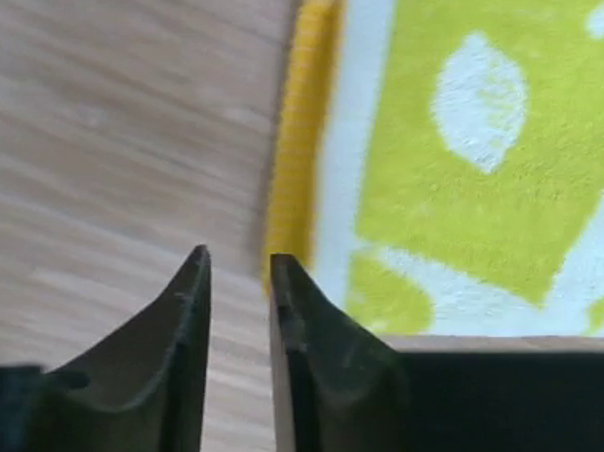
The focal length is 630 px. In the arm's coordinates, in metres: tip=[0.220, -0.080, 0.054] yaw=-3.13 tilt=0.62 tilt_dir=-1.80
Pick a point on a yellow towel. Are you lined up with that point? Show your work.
Yellow towel: at (542, 133)
Going straight down, the gripper lands at: (221, 212)
Offset right in the image ~ 0.103 m
Offset up in the image ~ 0.022 m
Image right, in the arm's axes = (cos(yaw), sin(yaw)) = (cos(-3.13), sin(-3.13)) = (-1.000, -0.012)
Image up, in the arm's axes = (-sin(yaw), cos(yaw)) = (0.012, -1.000)
Move = offset right * image right + offset up * image up = 0.103 * (-1.000, -0.012) + 0.022 * (0.012, -1.000) = (-0.103, -0.023) m
Target = tip + move = (0.220, -0.080) + (-0.103, -0.023) = (0.117, -0.103) m
Length of the move = sqrt((-0.103)**2 + (-0.023)**2) = 0.106 m
Lined up (within 0.02 m)? 0.106 >= 0.02, so no
